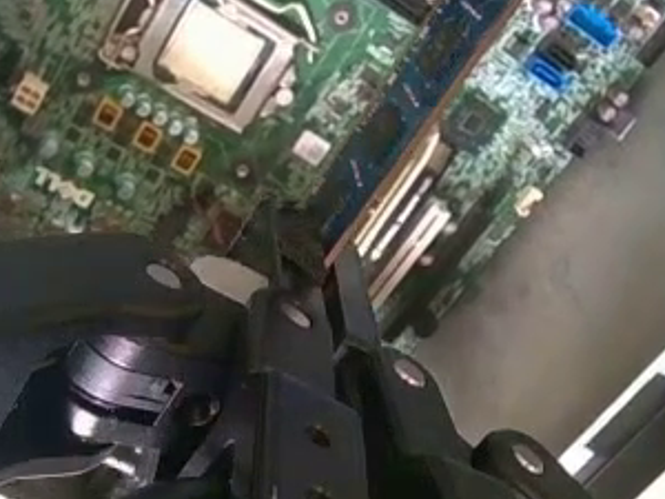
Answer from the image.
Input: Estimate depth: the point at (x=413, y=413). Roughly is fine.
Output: The point at (x=413, y=413) sits about 5 in away.
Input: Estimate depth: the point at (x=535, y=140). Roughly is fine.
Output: The point at (x=535, y=140) sits about 15 in away.
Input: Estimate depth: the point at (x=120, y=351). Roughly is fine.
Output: The point at (x=120, y=351) sits about 4 in away.
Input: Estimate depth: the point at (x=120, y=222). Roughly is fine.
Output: The point at (x=120, y=222) sits about 15 in away.
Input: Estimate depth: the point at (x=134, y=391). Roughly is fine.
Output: The point at (x=134, y=391) sits about 4 in away.
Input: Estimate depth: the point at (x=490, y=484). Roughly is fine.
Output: The point at (x=490, y=484) sits about 4 in away.
